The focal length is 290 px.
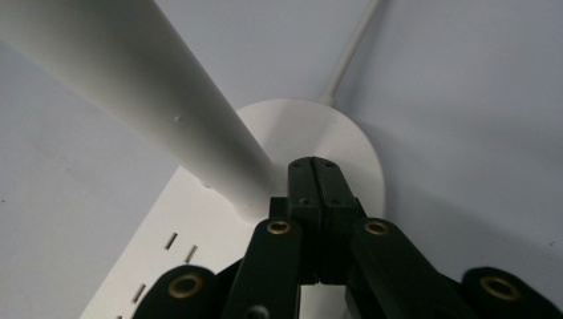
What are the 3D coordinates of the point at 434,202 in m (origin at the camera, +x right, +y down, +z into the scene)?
(0.068, 0.019, 0.126)

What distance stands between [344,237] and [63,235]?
7.67 inches

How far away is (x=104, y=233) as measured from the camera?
17.5cm

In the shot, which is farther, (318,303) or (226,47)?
(226,47)

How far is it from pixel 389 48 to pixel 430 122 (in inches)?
2.15

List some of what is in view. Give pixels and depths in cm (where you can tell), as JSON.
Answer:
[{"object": "lamp stem", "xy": [133, 93], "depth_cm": 5.2}, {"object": "white cord", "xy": [347, 55]}]

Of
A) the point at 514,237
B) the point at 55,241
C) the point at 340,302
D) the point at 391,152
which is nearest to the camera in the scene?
the point at 340,302

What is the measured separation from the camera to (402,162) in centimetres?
13.8

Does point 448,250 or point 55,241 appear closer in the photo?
point 448,250

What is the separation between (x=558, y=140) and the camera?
0.400 ft

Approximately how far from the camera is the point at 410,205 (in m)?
0.129

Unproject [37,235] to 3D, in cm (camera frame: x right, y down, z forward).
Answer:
(-16.3, 5.1, 19.2)

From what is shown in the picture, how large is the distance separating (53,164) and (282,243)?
0.235 metres

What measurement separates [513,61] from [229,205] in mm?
154

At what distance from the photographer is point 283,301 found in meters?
0.048

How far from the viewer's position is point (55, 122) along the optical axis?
24.2cm

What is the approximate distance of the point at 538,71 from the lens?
13.6 cm

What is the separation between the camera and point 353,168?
0.372ft
